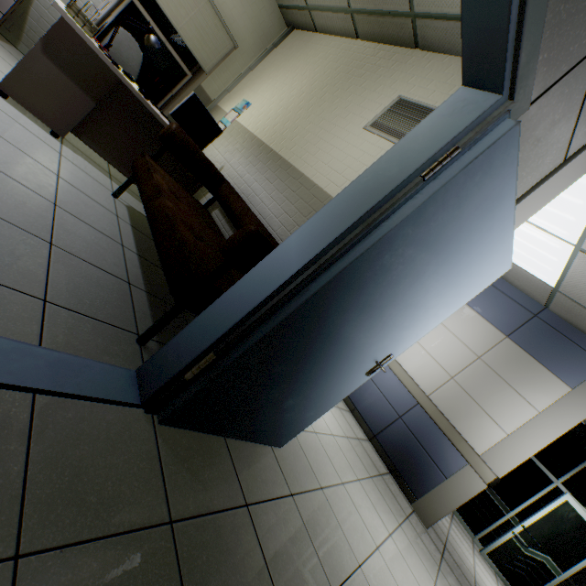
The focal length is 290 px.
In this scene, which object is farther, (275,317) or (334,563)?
(334,563)

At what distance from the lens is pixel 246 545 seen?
53.0 inches

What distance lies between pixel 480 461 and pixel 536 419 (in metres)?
0.89

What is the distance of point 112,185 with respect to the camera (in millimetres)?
3123

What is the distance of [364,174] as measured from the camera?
1.34 m

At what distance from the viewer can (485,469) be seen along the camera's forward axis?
12.5 feet

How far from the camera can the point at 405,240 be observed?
131 cm

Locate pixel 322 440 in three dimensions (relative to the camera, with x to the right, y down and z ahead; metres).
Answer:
(0.30, 1.52, 3.00)

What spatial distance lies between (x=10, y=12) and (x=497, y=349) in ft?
24.5

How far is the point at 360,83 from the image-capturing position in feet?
10.5

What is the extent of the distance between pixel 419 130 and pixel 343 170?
148 cm

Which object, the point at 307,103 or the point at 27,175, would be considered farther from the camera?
the point at 307,103

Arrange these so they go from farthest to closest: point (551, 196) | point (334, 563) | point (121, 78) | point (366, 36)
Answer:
point (366, 36), point (121, 78), point (551, 196), point (334, 563)

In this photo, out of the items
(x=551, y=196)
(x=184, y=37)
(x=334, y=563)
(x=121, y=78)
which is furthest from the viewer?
(x=184, y=37)

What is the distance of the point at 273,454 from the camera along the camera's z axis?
81.1 inches

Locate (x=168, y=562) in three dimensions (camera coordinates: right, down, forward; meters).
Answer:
(-0.44, 0.94, 1.02)

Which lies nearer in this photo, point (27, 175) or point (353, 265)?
point (353, 265)

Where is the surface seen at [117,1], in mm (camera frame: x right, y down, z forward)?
(-2289, -3806, 3824)

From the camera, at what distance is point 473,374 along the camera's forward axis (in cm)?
436

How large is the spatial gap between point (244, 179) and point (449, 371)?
4057 mm

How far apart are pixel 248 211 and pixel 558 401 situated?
4.55m

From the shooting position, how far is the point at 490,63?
1119 millimetres

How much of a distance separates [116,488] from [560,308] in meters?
5.23
